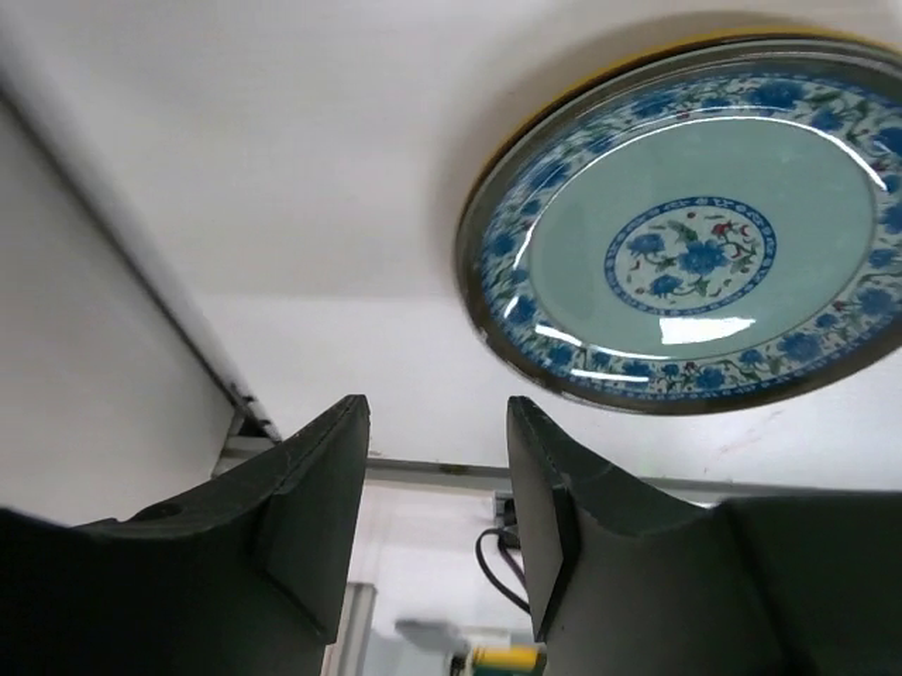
How far laterally do the gripper fingers have to travel to be aligned with the plate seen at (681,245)?
a: left 0.080 m
b: right 0.080 m
Answer: b
What is the remaining forward travel for the fingers to reach the plate?
a: 0.057 m
b: 0.039 m
c: 0.019 m
d: 0.027 m
Answer: a
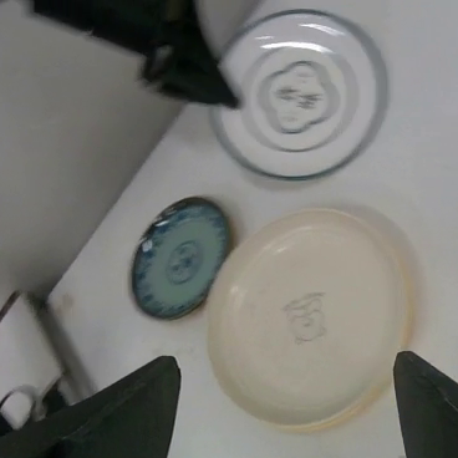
How far laterally do the gripper fingers have to travel to be aligned with the teal plate seen at (183,249)?
a: left 0.132 m
b: right 0.132 m
Answer: a
What is the remaining forward travel for the fingers to reach the teal plate seen at (183,249)?
a: 0.154 m
b: 0.330 m
c: 0.707 m
d: 0.072 m
Answer: b
